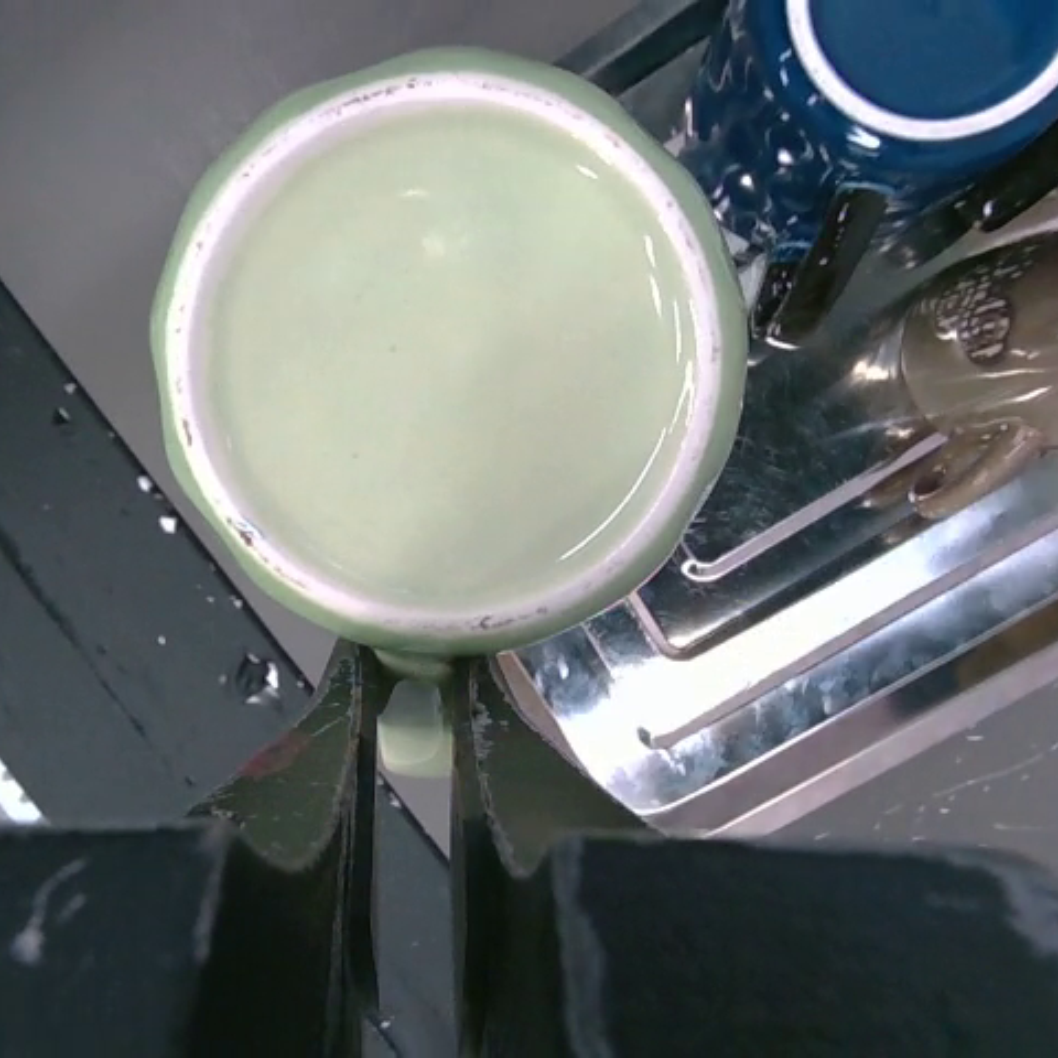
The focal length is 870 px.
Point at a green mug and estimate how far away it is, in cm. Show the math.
Position in the image: (450, 318)
Endpoints: (342, 78), (555, 633)
Size in pixels = sqrt((555 - 342)**2 + (633 - 78)**2) = 594 px
Actual size ~ 7.6 cm
Distance = focal length * actual size / size in pixels = 870 * 7.6 / 594 = 11.1 cm
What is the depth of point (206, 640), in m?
0.321
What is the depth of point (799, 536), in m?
0.295
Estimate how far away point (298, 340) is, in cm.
11.0
